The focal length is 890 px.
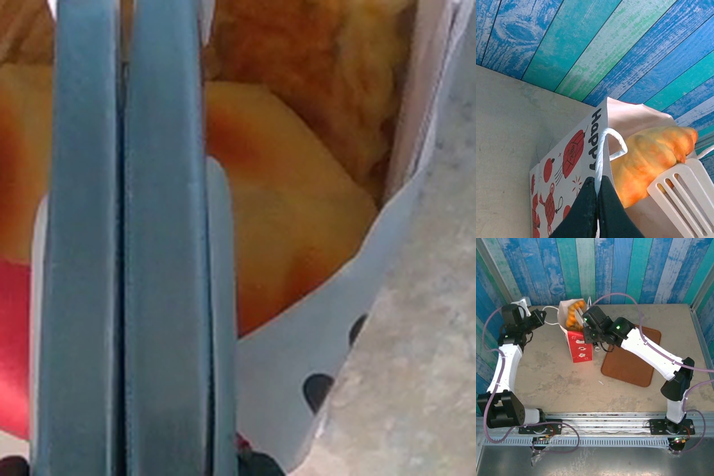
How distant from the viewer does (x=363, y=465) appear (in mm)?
345

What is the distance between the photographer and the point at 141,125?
0.09 meters

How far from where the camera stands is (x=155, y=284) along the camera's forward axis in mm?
89

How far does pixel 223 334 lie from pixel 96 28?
0.121 ft

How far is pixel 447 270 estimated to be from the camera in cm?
35.7

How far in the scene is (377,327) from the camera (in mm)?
355

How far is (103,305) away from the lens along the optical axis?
8.9cm

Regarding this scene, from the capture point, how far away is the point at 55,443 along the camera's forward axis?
3.33 inches

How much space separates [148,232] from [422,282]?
10.97 inches

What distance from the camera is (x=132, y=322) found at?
0.289ft

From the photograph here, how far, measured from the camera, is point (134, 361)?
87 millimetres

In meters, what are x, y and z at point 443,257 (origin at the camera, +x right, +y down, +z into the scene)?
(0.078, 0.007, 0.358)

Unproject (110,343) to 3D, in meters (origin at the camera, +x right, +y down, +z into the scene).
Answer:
(-0.013, 0.010, 0.088)

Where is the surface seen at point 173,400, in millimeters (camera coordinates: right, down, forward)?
(-6, 15, 86)

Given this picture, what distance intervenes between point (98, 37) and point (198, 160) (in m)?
0.02

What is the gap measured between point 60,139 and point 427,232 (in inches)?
11.13

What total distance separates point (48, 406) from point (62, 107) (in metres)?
0.03
